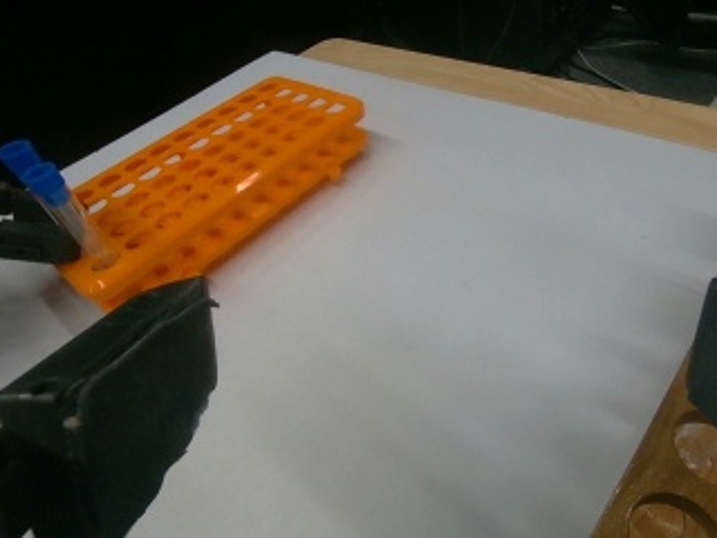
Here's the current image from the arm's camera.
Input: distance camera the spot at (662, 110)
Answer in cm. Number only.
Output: 41.3
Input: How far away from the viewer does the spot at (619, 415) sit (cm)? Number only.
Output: 22.3
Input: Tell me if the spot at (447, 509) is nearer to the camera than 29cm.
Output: Yes.
